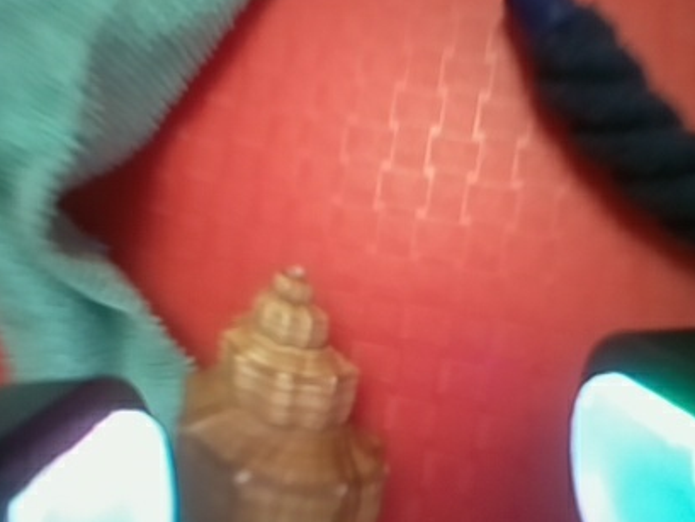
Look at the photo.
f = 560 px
Now find how far the tray at pixel column 422, row 5 is from the shell at pixel column 286, row 448. Give it in millimetres. Answer in a sentence. -> The tray at pixel column 422, row 5 lies at a distance from the shell at pixel column 286, row 448 of about 89 mm.
Which is the more faraway one, the shell at pixel column 286, row 448 or the tray at pixel column 422, row 5? Answer in a sentence. -> As for the shell at pixel column 286, row 448 and the tray at pixel column 422, row 5, the farther away is the tray.
Tell me the distance between the camera and the surface at column 318, row 58. Give it in millimetres. Answer in a sentence. -> As far as I can tell, the surface at column 318, row 58 is 115 mm from the camera.
I'm wondering how far the surface at column 111, row 330 is from the surface at column 96, row 189. Give it in millimetres. Answer in a sentence. -> distance from the surface at column 96, row 189 to the surface at column 111, row 330 is roughly 31 mm
From the camera, how far is the surface at column 96, row 189? Give it in millimetres. Answer in a sentence. -> In this image, the depth of the surface at column 96, row 189 is roughly 119 mm.
Estimate depth: the surface at column 639, row 284. Give it in millimetres. Answer in a sentence. -> Measured from the camera, the surface at column 639, row 284 is 100 mm away.
distance camera the surface at column 186, row 138
Give it in millimetres. Answer in a sentence. -> The range from the camera to the surface at column 186, row 138 is 117 mm.
Looking at this photo, what's the depth of the surface at column 67, row 63? Give it in millimetres. Answer in a sentence. -> The depth at the surface at column 67, row 63 is 111 mm.
